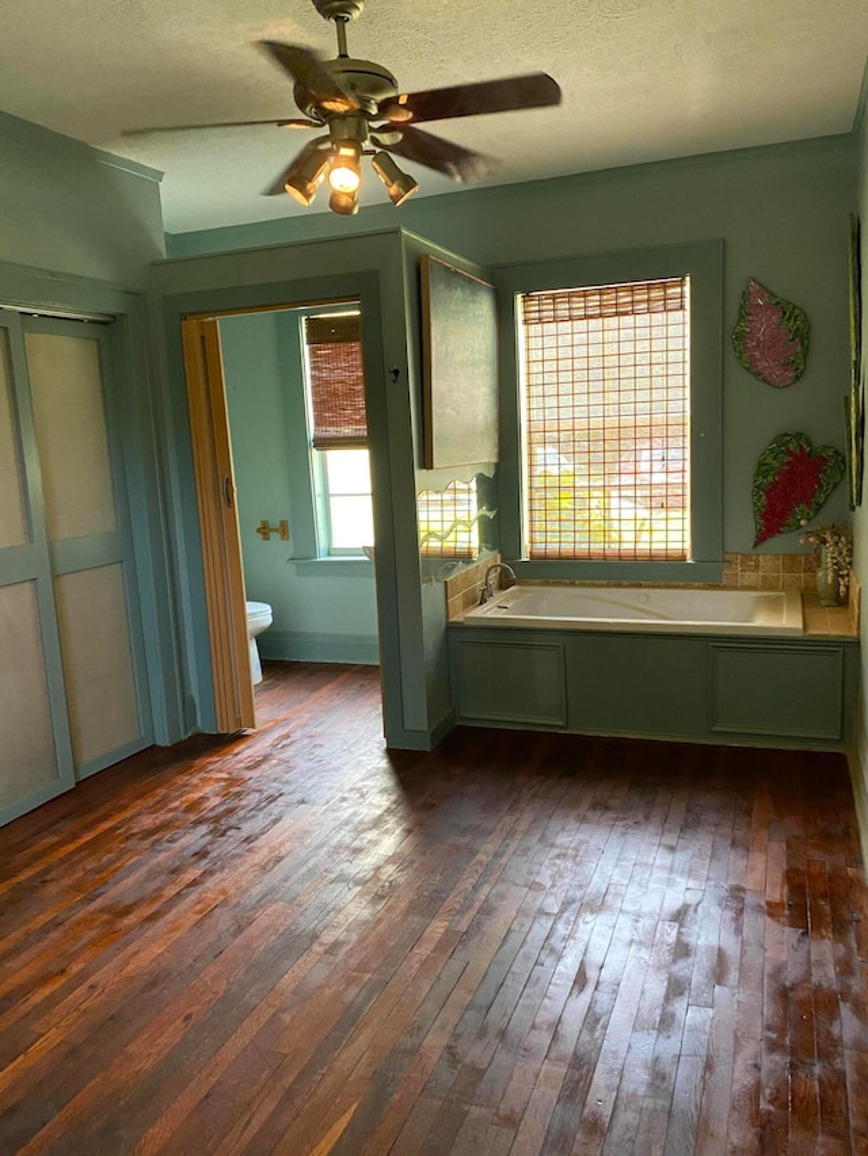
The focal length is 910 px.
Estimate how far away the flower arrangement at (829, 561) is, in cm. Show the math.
Opposite edges: (819, 527), (844, 603)
Physical span ~ 37.7 cm
Span in pixels = sqrt((844 - 819)**2 + (603 - 527)**2) = 80 px
Distance = focal length * physical span / span in pixels = 910 * 37.7 / 80 = 428.8 cm
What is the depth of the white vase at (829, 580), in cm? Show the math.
Opposite edges: (828, 548), (827, 606)
Physical span ~ 27.6 cm
Span in pixels = sqrt((828 - 827)**2 + (606 - 548)**2) = 58 px
Distance = focal length * physical span / span in pixels = 910 * 27.6 / 58 = 433.0 cm
